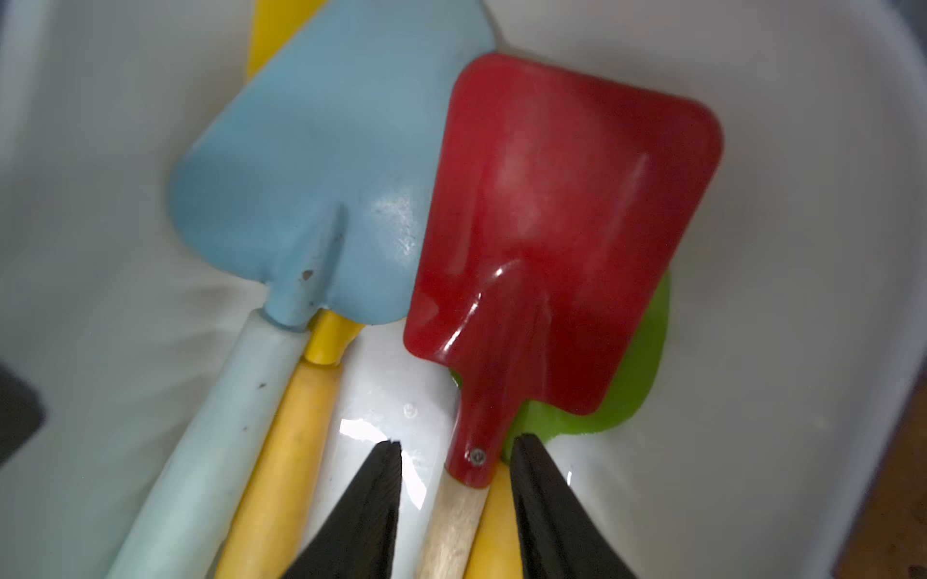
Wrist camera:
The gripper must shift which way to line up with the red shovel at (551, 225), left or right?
right

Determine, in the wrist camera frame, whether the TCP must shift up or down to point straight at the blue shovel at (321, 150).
up

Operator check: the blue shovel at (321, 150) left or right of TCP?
left

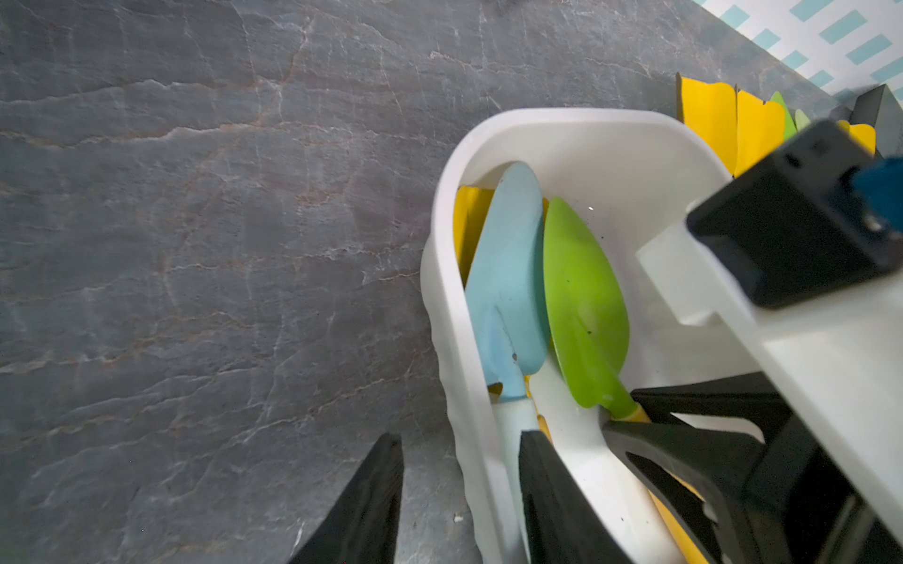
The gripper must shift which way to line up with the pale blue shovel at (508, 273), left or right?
right

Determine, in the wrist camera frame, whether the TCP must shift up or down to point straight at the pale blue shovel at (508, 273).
up

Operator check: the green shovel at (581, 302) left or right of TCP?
right

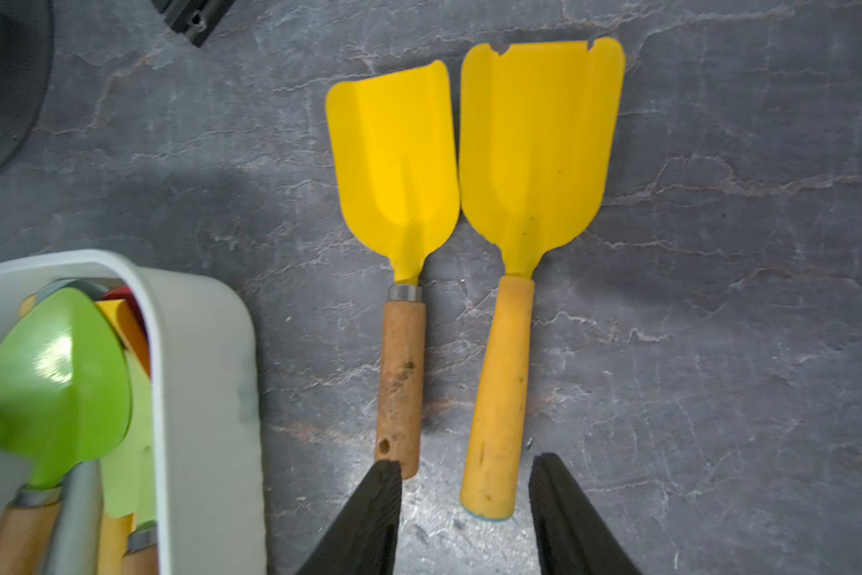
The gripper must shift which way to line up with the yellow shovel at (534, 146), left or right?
right

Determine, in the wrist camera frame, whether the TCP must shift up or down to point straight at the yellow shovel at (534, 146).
up

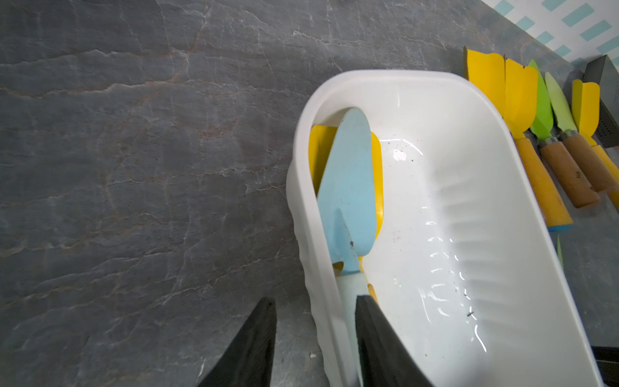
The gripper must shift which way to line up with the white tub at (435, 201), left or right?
right

